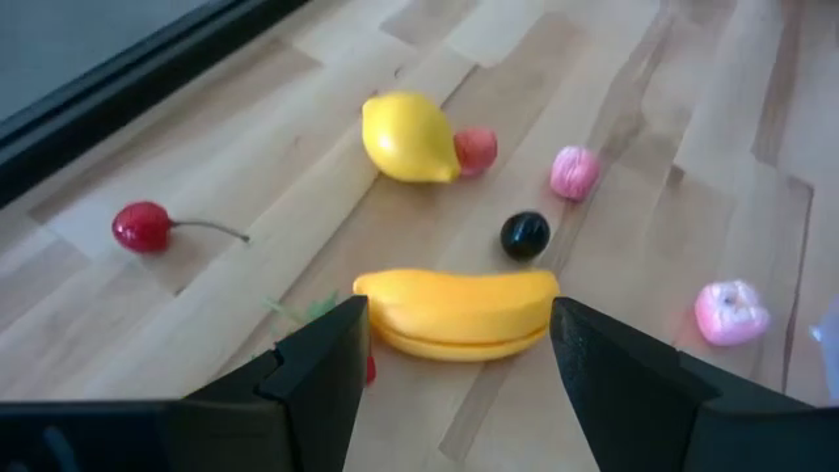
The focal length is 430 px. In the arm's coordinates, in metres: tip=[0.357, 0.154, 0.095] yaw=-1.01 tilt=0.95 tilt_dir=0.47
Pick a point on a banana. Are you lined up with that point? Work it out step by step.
Banana: pixel (450, 316)
Where the gripper would land if lowered vertically: (421, 398)
Offset right in the picture ≈ 0.007 m
Offset up in the picture ≈ 0.025 m
Picture right, in the arm's axes = (cos(yaw), sin(yaw)) = (cos(-1.01), sin(-1.01)) = (0.532, -0.847)
Picture up, in the arm's axes = (-sin(yaw), cos(yaw)) = (0.847, 0.532)
Move = offset right · picture right + offset up · picture up = 0.007 · (0.532, -0.847) + 0.025 · (0.847, 0.532) = (0.025, 0.007) m
Goal = tip + move = (0.357, 0.154) + (0.025, 0.007) = (0.382, 0.161) m
Length of the move = √(0.025² + 0.007²) = 0.026 m
Lined up (within 0.02 m)? 0.026 ≥ 0.02, so no
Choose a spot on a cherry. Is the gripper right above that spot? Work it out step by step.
Cherry: pixel (140, 224)
Where the gripper would land if lowered vertically: (421, 398)
Offset right in the picture ≈ -0.128 m
Offset up in the picture ≈ 0.064 m
Picture right, in the arm's axes = (cos(yaw), sin(yaw)) = (cos(-1.01), sin(-1.01)) = (0.532, -0.847)
Picture up, in the arm's axes = (-sin(yaw), cos(yaw)) = (0.847, 0.532)
Move = offset right · picture right + offset up · picture up = -0.128 · (0.532, -0.847) + 0.064 · (0.847, 0.532) = (-0.014, 0.142) m
Goal = tip + move = (0.357, 0.154) + (-0.014, 0.142) = (0.343, 0.296) m
Length of the move = √((-0.014)² + 0.142²) = 0.143 m
Lined up (within 0.02 m)? 0.143 ≥ 0.02, so no
